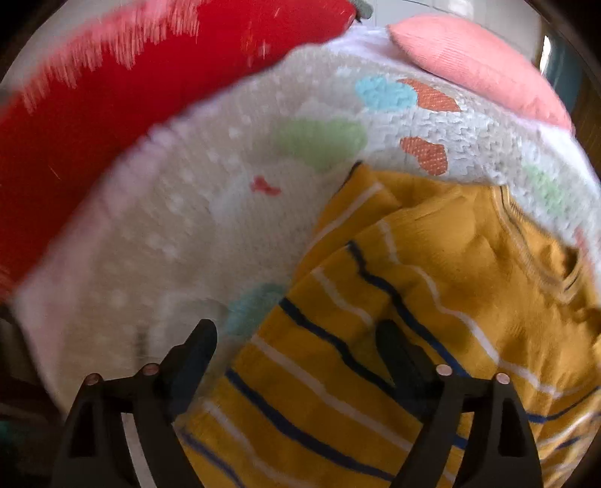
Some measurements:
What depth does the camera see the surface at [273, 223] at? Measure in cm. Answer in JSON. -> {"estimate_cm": 15.3}
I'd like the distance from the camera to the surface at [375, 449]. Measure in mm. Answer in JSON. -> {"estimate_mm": 72}
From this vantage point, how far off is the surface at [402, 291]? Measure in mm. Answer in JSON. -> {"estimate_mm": 99}
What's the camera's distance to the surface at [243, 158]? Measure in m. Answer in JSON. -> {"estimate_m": 0.183}
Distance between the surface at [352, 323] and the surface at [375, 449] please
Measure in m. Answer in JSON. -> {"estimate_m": 0.063}
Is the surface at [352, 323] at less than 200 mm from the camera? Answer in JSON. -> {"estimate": true}
